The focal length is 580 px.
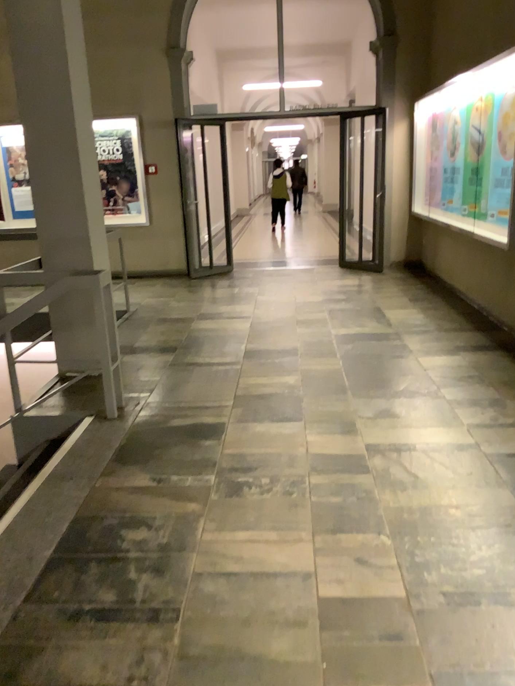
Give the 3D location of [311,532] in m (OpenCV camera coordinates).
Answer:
(0.22, 0.76, 2.35)

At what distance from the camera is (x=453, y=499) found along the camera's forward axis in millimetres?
2539

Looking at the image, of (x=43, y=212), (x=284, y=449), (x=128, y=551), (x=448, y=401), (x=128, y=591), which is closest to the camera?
(x=128, y=591)

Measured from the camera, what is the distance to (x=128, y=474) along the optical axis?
9.45 feet

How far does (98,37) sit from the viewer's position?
4.31 metres

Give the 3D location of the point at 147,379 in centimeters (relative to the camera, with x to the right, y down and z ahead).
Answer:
(-79, 26, 414)

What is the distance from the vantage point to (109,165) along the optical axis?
4402mm

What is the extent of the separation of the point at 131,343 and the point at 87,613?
3.11 m

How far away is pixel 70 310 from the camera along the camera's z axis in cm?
382

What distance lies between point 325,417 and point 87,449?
1373 mm

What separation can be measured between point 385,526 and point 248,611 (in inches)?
28.0

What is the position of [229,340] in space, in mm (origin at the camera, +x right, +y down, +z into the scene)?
(-239, -19, 4917)

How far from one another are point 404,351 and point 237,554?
8.93 feet

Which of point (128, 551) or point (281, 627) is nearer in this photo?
point (281, 627)

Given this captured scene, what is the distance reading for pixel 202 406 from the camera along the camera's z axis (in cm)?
368

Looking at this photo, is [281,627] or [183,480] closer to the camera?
[281,627]

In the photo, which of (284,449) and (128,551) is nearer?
(128,551)

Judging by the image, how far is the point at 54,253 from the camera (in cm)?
407

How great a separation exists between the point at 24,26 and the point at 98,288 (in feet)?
5.87

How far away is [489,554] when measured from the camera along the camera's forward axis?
218 centimetres

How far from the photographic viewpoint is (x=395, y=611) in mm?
1909

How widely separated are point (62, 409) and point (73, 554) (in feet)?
4.84

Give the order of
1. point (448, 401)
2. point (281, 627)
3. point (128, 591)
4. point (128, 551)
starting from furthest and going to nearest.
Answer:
point (448, 401) > point (128, 551) > point (128, 591) > point (281, 627)
